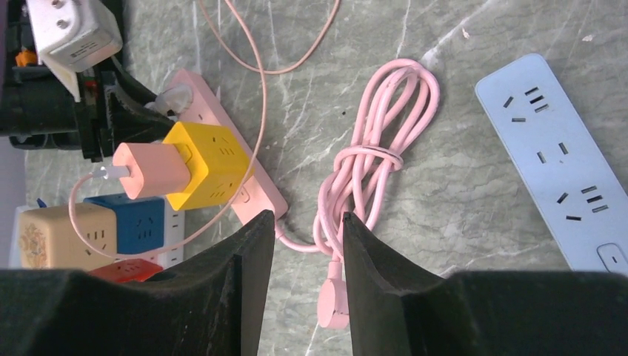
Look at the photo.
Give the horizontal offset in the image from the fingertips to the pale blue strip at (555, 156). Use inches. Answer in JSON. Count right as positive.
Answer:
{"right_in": 6.1}
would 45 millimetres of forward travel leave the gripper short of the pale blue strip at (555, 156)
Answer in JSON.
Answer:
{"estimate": true}
